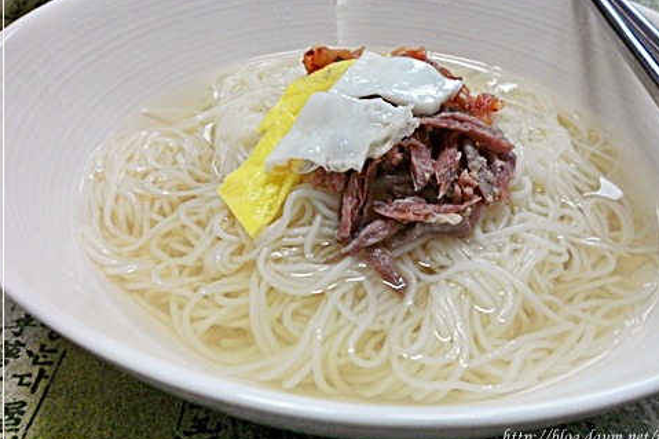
Depth-wise, of the food topping mound and the spot at x=139, y=21, the nearer is the food topping mound.
The estimated depth of the shredded meat topping from the camera is 284mm.
Measured from the camera, the yellow egg strip is 300mm away.
